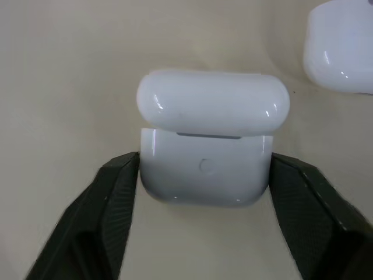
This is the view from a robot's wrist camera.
Prompt: From the camera, how far is the spot at column 118, row 260, in cm? Format: JSON
Response: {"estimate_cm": 7.0}

Prompt: distance camera the white case near column 204, row 169
Use cm. Format: JSON
Response: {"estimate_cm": 8.6}

Prompt: Work out how far the spot at column 122, row 171 is from the white case near column 204, row 169. Use cm. Format: JSON
Response: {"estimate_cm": 3.0}

